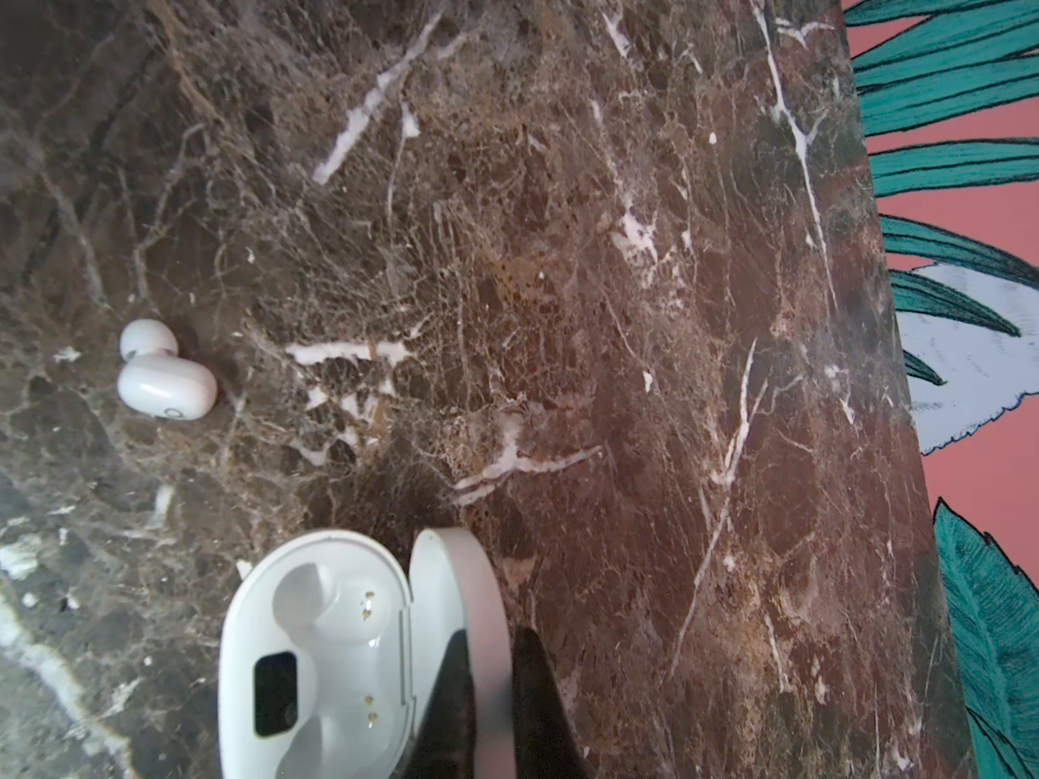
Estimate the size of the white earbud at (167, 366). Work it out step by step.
True size ~ 2.3 cm
Edge pixels: (165, 417), (170, 329)
Size in the image = sqrt((170 - 165)**2 + (417 - 329)**2) = 88 px
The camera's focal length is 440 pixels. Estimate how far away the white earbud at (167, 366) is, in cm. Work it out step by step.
Distance = focal length * true size / size in the image = 440 * 2.3 / 88 = 11.5 cm
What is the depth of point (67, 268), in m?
0.116
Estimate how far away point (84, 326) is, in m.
0.117
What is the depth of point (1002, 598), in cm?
33.5
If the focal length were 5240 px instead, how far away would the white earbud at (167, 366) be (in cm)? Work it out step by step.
Distance = focal length * true size / size in the image = 5240 * 2.3 / 88 = 137.0 cm
